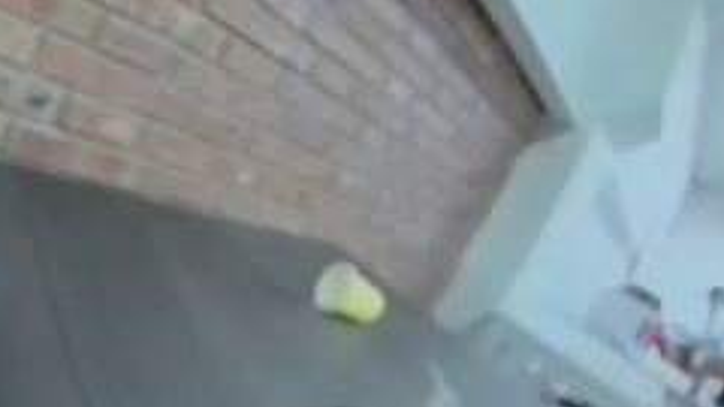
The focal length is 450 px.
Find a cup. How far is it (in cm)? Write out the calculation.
Location: (345, 293)
Opposite edges: (322, 274), (377, 321)
Size in the image = sqrt((377 - 322)^2 + (321 - 274)^2) = 72 px
Real size ≈ 10.4 cm
Distance from the camera = focal length * real size / size in the image = 450 * 10.4 / 72 = 65.0 cm
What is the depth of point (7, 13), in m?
0.45
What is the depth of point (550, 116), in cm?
148.3
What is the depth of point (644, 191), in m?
2.90
